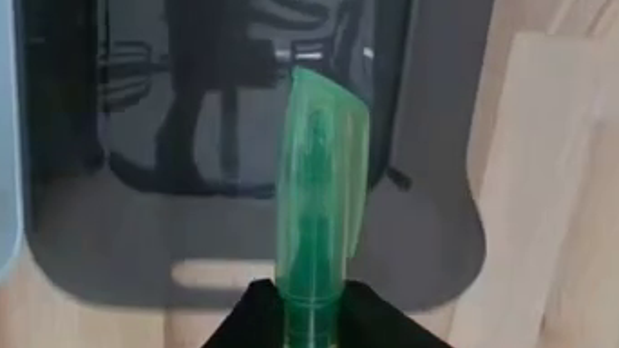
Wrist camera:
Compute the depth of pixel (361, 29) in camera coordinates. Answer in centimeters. Approx. 24.1 cm
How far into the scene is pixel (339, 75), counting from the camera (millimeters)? Approx. 244 mm
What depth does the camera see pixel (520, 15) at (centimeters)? Approx. 25.3 cm
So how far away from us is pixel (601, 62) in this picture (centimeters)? Approx. 26.5 cm
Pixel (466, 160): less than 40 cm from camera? Yep
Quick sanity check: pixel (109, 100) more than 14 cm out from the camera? Yep
